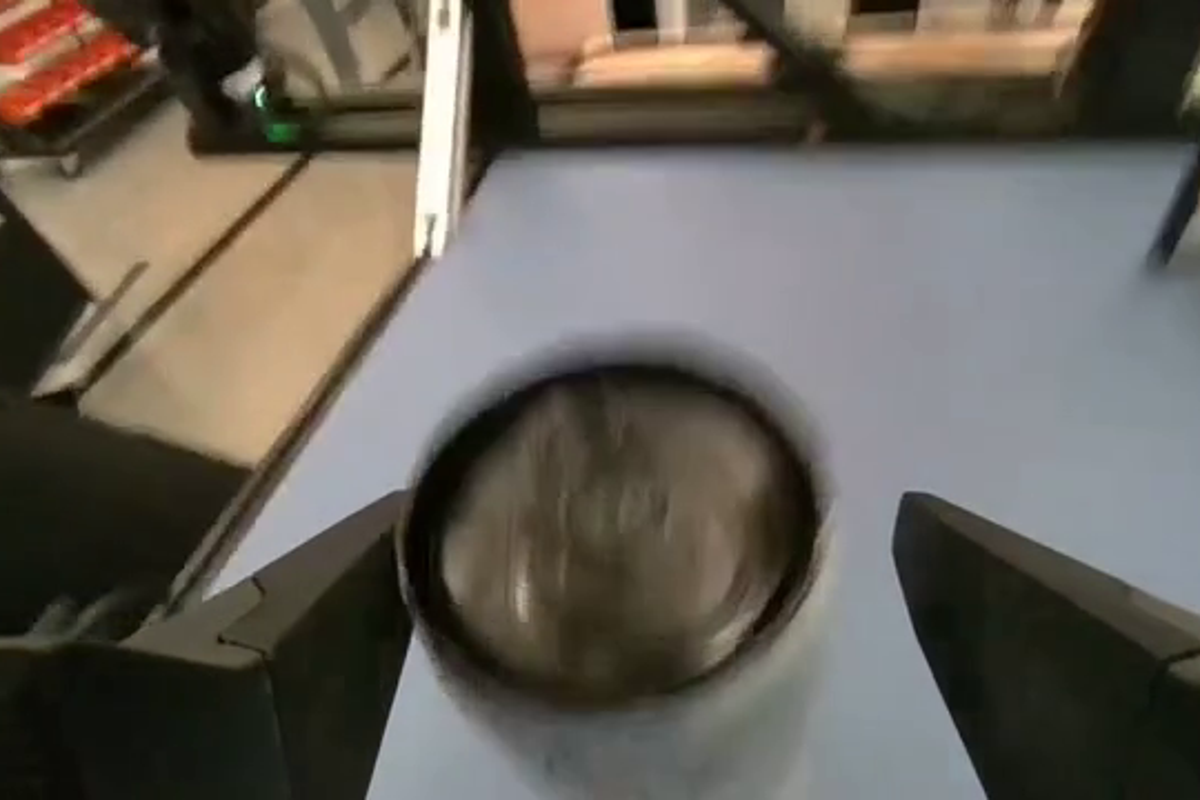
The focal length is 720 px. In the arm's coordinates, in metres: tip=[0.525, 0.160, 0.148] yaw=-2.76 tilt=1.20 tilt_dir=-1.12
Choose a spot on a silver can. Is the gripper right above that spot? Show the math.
Silver can: pixel (616, 536)
Where the gripper would land: (675, 526)
Error right in the picture ≈ -0.006 m
Error up in the picture ≈ -0.015 m
Picture right, in the arm's axes = (cos(yaw), sin(yaw)) = (cos(-2.76), sin(-2.76)) = (-0.928, -0.372)
Picture up, in the arm's axes = (-sin(yaw), cos(yaw)) = (0.372, -0.928)
Move = error right * picture right + error up * picture up = -0.006 * (-0.928, -0.372) + (-0.015) * (0.372, -0.928) = (0.000, 0.016) m
New position = tip + move = (0.525, 0.160) + (0.000, 0.016) = (0.525, 0.176) m
Distance to move = sqrt(0.000^2 + 0.016^2) = 0.016 m
Lined up (within 0.02 m)? 0.016 < 0.02, so yes
